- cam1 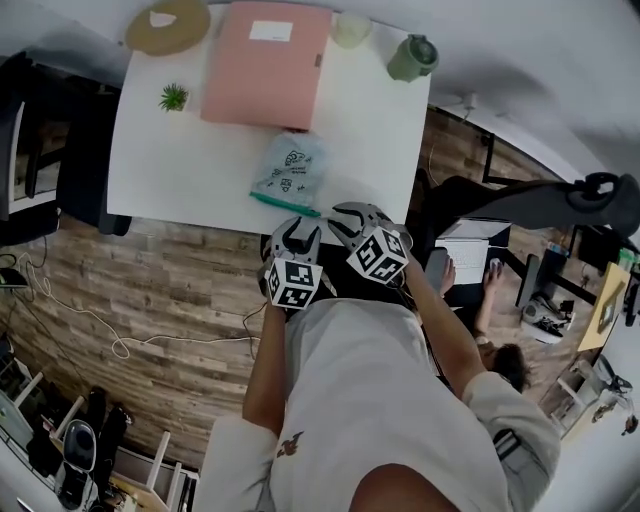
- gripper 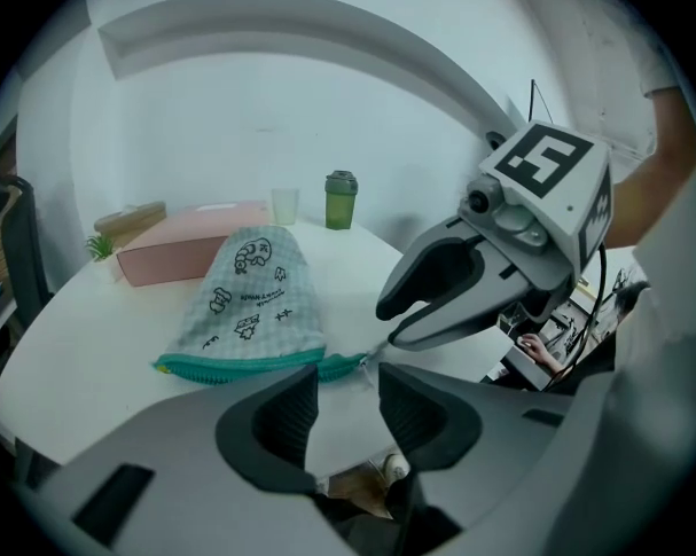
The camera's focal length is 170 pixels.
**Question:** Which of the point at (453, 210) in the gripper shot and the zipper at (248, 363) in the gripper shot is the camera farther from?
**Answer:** The point at (453, 210) in the gripper shot

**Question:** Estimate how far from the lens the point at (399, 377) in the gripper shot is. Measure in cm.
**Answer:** 7.8 centimeters

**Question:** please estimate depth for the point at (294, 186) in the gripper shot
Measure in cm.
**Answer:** 56.1 centimeters

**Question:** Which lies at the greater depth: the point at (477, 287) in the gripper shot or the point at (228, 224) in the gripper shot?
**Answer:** The point at (228, 224) in the gripper shot

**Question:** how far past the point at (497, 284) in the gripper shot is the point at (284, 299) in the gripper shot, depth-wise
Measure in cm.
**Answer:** 8.1 centimeters

